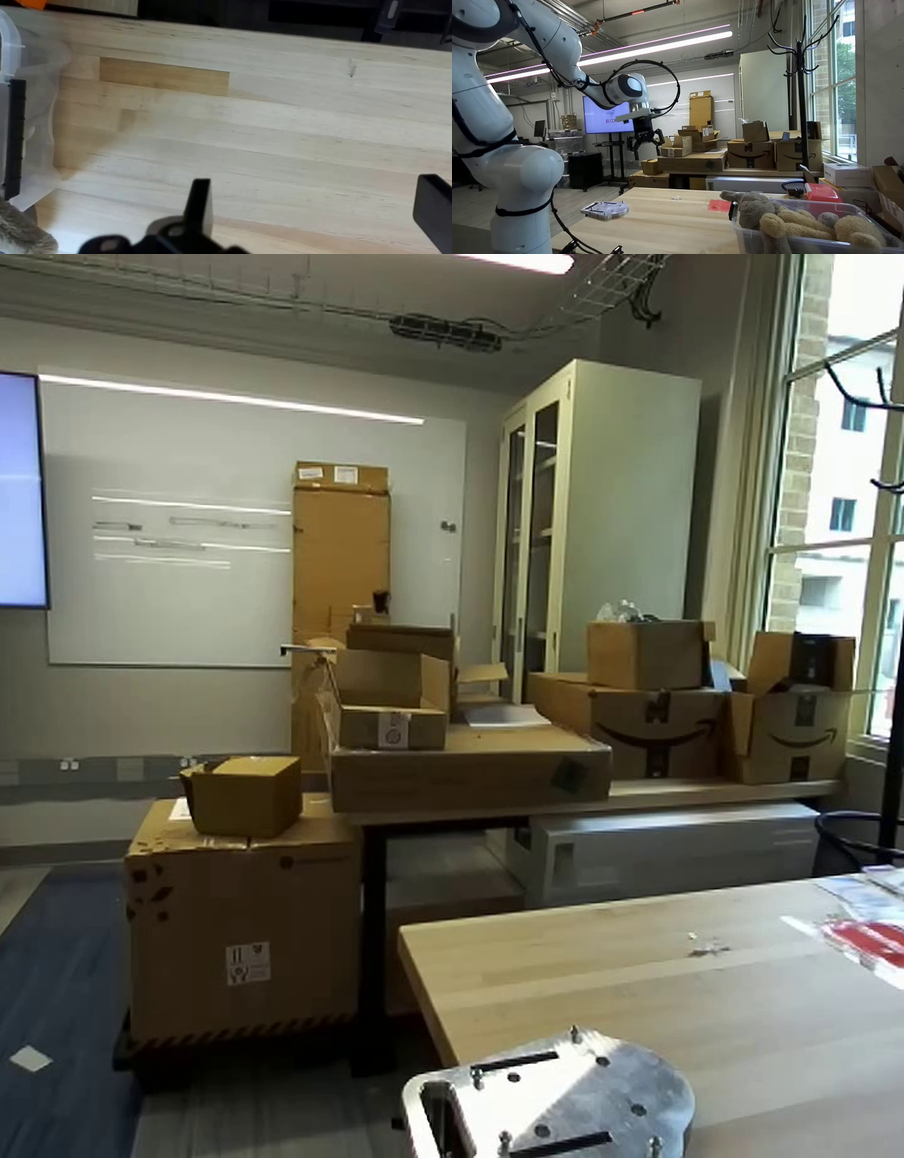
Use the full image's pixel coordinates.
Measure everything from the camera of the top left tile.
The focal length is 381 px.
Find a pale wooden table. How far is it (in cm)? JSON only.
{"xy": [238, 136], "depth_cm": 51.7}
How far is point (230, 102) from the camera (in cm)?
51.1
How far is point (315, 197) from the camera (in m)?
0.52
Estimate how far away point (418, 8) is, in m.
0.43
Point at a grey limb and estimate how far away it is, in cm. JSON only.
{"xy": [9, 225], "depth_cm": 41.0}
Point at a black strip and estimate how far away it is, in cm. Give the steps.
Location: (14, 139)
Edges: (10, 198), (18, 79)
Size in pixels = √((18 − 10)² + (198 − 79)²) = 119 px
Actual size ≈ 13.3 cm
Depth = focal length × actual size ÷ size in pixels = 381 × 13.3 ÷ 119 = 42.6 cm
